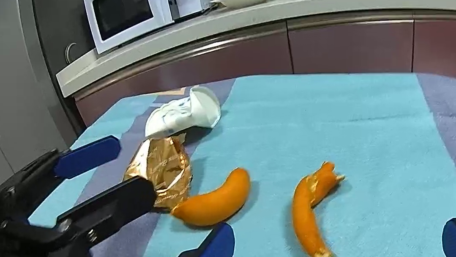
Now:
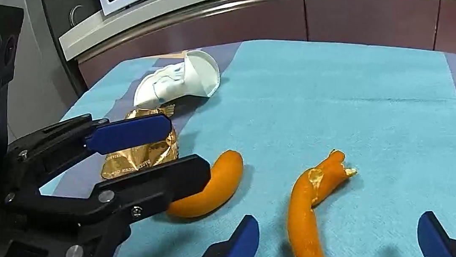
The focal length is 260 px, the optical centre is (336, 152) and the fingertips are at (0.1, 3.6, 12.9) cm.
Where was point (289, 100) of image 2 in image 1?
[284, 125]
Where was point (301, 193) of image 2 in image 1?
[301, 197]
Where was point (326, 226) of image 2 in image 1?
[324, 221]
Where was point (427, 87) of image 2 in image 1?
[402, 104]
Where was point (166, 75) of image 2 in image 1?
[172, 109]
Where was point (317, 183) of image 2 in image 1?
[313, 188]
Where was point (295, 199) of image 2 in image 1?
[296, 201]
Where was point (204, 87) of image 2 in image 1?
[209, 118]
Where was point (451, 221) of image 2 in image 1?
[429, 209]
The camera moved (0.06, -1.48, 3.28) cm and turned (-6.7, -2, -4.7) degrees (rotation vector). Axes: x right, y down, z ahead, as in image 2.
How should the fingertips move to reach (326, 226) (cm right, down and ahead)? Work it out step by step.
Match in image 1: (324, 221)
Lens distortion: small
With the camera's turn undone = (324, 221) rotated by (6.7, 2, 4.7) degrees = (329, 188)
Shift in y = 188 - 226 = -38 px
Pixels from centre = 188 - 152 = 36 px
Depth = (focal length · move down - pixels from centre · move ahead) / shift = (260 · (-1.48) - 36 · 3.28) / (-38) = (-384.8 - 118.08) / (-38) = -502.88 / (-38) = 13.2 cm
Right of the camera = (x - centre x) · depth / focal length = (326 - 336) · 13.2 / 260 = -0.5 cm
Down from the camera = (y - centre y) · depth / focal length = (226 - 152) · 13.2 / 260 = 3.8 cm
From the fingertips = (right, down, depth) - fingertips = (-0.5, 3.8, 13.2) - (0.1, 3.6, 12.9) = (-0.6, 0.2, 0.3) cm
Between the fingers? yes
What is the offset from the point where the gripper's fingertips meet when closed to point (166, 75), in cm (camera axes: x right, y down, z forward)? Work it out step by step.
Match in image 1: (172, 109)
Lens distortion: too large to triangulate
Depth ≈ 19.3 cm
Right of the camera ≈ -15.5 cm
Down from the camera ≈ -7.0 cm
From the fingertips = (right, down, depth) - fingertips = (-15.5, -7.0, 19.3) - (0.1, 3.6, 12.9) = (-15.6, -10.6, 6.4) cm
Between the fingers? no
